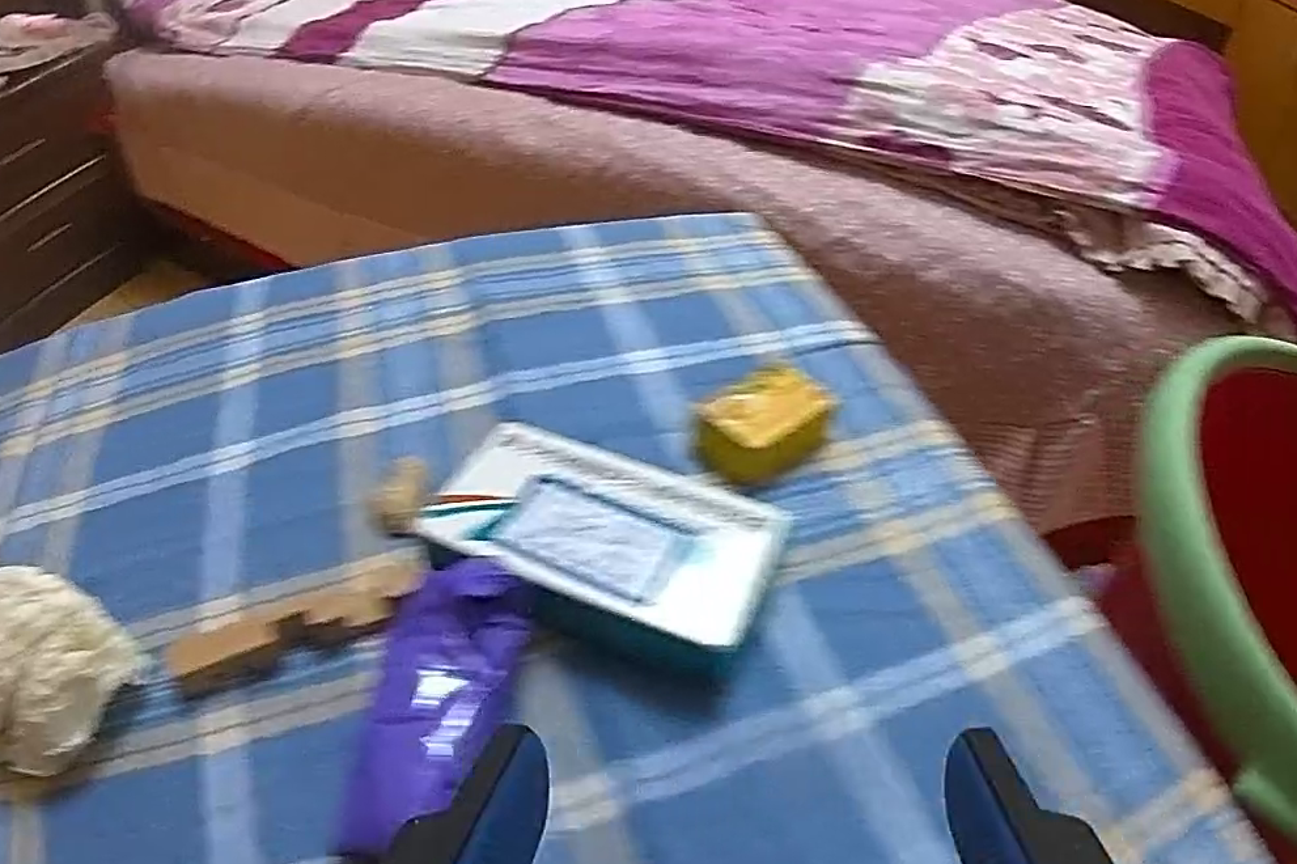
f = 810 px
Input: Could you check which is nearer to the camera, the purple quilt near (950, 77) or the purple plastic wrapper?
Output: Closer: the purple plastic wrapper
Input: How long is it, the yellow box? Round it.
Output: About 0.05 m, I think.
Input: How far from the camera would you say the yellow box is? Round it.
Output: Approximately 0.25 m.
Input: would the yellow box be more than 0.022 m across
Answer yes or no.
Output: Yes.
